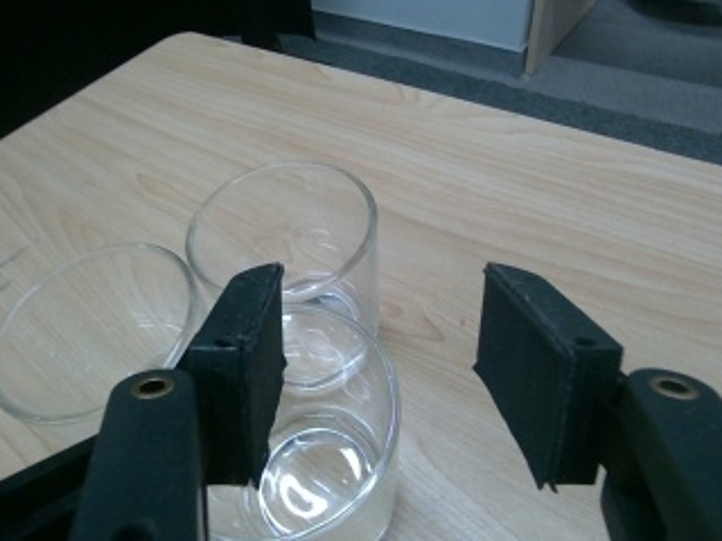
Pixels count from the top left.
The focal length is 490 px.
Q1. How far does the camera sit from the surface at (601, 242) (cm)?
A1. The camera is 26.9 cm from the surface at (601, 242).

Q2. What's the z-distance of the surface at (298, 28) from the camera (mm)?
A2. The surface at (298, 28) sits about 1458 mm away.

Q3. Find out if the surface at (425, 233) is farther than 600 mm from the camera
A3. no

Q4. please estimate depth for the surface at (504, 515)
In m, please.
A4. Estimated at 0.190 m.

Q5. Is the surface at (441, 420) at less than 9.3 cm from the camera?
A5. no

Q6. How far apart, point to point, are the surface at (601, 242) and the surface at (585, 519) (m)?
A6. Somewhere around 0.144 m.

